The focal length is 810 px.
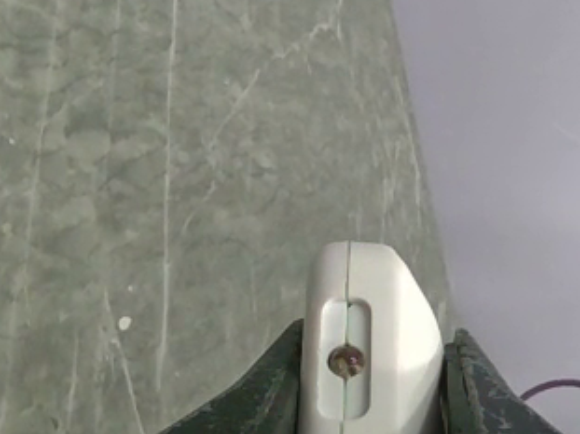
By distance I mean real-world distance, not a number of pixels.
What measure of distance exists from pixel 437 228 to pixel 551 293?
0.13 metres

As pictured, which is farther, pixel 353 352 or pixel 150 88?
pixel 150 88

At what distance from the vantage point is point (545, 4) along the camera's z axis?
78.3 cm

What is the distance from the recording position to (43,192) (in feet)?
1.02

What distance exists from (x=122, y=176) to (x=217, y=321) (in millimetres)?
86

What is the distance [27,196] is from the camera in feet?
0.99

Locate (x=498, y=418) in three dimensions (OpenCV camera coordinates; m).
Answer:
(0.025, 0.025, 0.095)

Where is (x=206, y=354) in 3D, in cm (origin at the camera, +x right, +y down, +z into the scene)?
(-3.7, 6.4, 37.9)

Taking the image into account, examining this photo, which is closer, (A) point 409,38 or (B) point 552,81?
(B) point 552,81

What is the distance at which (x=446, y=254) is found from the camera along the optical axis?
82.8 cm

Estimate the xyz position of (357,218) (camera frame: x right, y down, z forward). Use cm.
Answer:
(5.1, 0.2, 59.6)

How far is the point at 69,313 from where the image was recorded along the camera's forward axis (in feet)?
1.01

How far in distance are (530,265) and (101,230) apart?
1.833ft

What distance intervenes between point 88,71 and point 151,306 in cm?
10.0

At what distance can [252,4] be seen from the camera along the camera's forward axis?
0.51 m

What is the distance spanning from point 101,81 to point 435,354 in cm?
27.0

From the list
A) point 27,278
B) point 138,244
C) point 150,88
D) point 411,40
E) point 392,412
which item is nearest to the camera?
point 392,412

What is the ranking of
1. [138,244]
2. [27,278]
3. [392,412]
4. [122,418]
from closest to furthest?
[392,412], [27,278], [122,418], [138,244]

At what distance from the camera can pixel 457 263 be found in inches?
32.44

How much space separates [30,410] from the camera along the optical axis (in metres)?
0.28

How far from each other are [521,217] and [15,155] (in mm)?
595

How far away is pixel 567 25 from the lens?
2.539ft

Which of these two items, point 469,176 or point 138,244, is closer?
point 138,244
